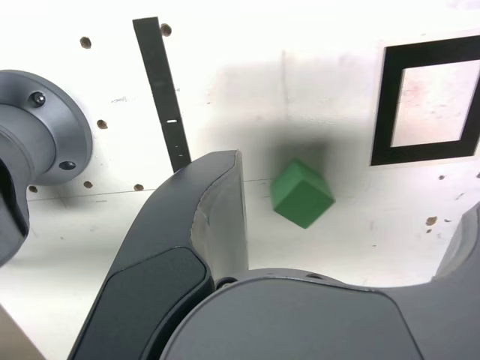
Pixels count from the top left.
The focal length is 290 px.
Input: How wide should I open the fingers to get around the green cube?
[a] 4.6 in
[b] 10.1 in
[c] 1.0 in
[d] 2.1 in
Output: d
